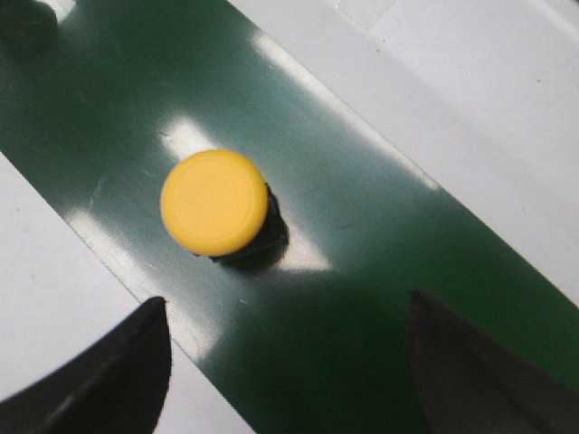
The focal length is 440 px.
Looking at the yellow button, how wide is it? Tell me briefly.
Answer:
The estimated width of the yellow button is 3.6 centimetres.
Find the distance between the yellow button and the camera. Use a full sentence.
Answer:
From the look of it, the yellow button is 15.0 centimetres from the camera.
